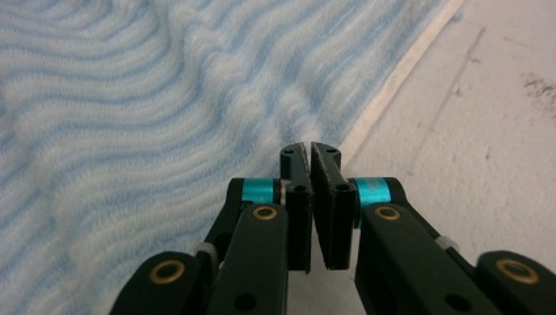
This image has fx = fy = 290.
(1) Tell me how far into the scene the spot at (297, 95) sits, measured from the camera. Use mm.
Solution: 138 millimetres
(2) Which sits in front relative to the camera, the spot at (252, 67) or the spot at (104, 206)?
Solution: The spot at (104, 206)
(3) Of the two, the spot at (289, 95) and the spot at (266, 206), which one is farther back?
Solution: The spot at (289, 95)
